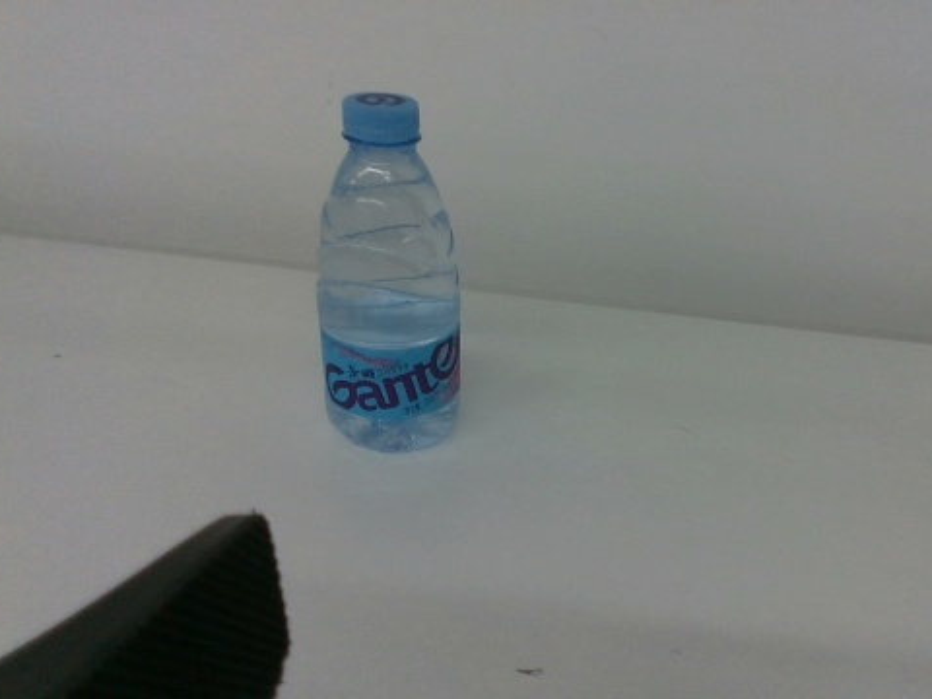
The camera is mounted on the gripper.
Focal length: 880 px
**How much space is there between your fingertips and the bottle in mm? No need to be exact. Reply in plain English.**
That's about 287 mm.

